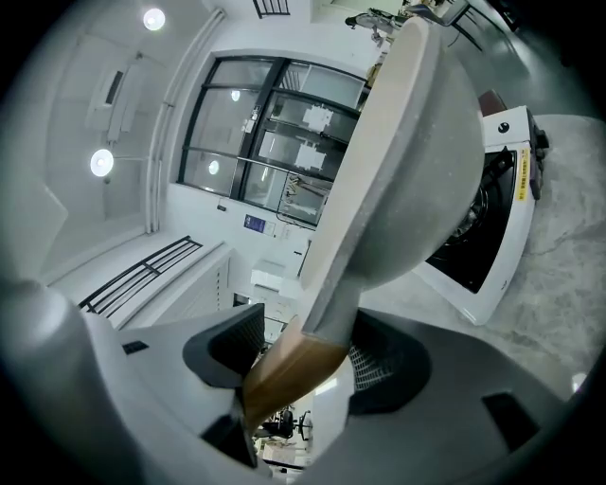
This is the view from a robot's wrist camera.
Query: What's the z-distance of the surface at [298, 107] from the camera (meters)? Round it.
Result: 2.1 meters.
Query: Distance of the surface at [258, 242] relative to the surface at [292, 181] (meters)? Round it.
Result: 1.4 meters.
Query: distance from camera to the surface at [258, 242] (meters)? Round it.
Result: 2.9 meters.
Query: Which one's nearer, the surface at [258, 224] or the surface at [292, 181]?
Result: The surface at [292, 181].
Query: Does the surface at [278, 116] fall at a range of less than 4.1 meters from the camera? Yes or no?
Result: Yes.
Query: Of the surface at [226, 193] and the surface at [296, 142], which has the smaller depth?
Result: The surface at [296, 142].
